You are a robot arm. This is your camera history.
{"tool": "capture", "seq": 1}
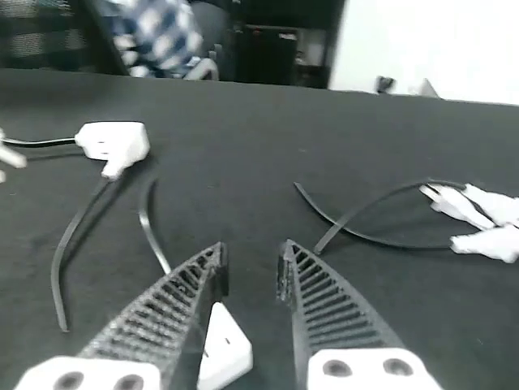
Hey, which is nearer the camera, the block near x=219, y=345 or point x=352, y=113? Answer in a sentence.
Of the block near x=219, y=345 and point x=352, y=113, the lower depth value goes to the block near x=219, y=345.
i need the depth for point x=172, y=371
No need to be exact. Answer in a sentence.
The range from the camera to point x=172, y=371 is 8cm.
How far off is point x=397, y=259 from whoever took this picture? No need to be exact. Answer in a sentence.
Seen from the camera, point x=397, y=259 lies at a depth of 23cm.
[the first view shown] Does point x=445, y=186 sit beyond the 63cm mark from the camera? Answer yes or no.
No
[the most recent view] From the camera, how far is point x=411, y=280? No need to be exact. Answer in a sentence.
From where the picture was taken, point x=411, y=280 is about 22cm away.
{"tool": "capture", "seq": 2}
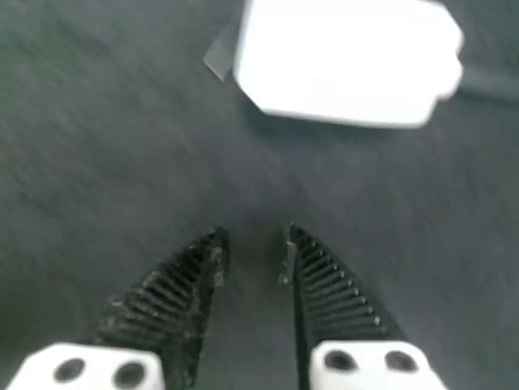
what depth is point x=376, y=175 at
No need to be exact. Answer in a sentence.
The depth of point x=376, y=175 is 12cm.
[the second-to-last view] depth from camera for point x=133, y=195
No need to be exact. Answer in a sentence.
The estimated depth of point x=133, y=195 from the camera is 27cm.
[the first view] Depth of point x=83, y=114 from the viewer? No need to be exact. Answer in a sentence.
Looking through the camera, point x=83, y=114 is about 36cm away.
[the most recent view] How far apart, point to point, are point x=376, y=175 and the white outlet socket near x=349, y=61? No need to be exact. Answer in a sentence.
The real-world distance between point x=376, y=175 and the white outlet socket near x=349, y=61 is approximately 4cm.
